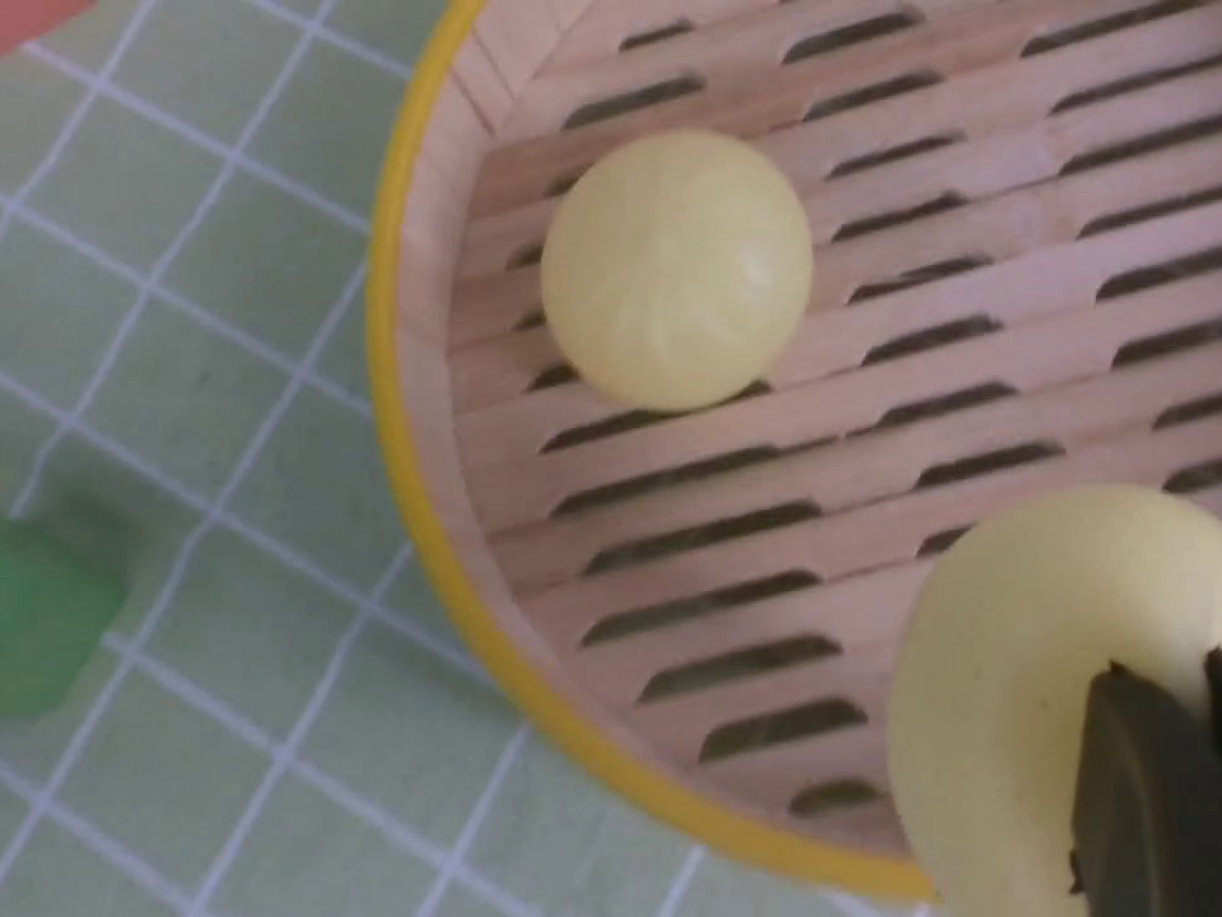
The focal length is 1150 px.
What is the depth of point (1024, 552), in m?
0.119
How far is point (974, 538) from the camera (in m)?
0.125
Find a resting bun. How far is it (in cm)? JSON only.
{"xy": [677, 266], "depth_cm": 22.4}
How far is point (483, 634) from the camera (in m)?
0.209
